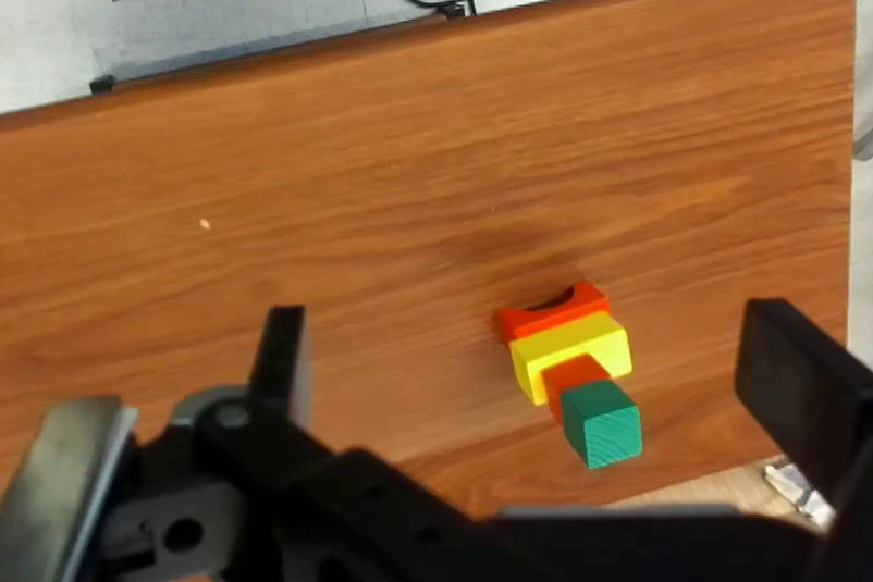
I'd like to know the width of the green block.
4.1 cm
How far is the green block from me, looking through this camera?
41.3 cm
